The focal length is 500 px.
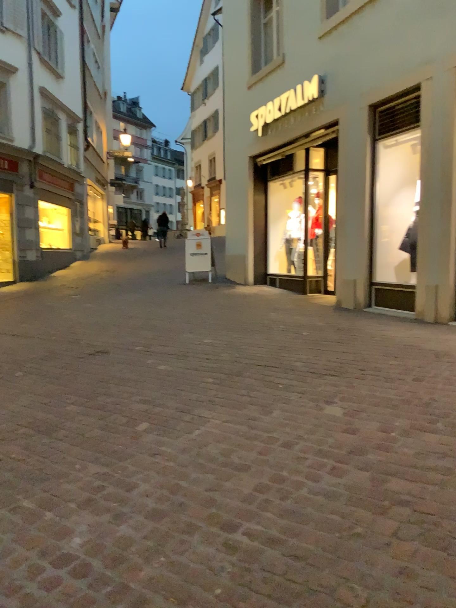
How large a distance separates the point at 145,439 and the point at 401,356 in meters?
2.24

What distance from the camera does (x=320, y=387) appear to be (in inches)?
143

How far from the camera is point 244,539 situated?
6.62 ft

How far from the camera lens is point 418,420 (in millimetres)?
2902

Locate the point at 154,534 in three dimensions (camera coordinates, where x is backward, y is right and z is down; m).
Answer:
(-2.11, -0.30, 0.99)

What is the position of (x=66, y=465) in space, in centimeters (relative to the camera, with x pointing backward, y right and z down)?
(-282, -90, 94)

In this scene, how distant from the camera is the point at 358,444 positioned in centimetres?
271

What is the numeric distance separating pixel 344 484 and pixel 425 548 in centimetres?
52

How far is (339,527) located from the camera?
6.68ft

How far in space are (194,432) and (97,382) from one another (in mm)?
1489

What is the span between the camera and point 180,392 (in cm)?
383

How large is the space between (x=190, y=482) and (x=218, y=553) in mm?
579

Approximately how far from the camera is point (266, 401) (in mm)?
3463

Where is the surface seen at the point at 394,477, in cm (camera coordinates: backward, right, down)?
(-236, 79, 85)

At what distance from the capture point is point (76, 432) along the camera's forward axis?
328 cm

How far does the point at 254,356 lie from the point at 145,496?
7.37 ft

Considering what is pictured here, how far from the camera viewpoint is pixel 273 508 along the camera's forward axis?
2211 millimetres
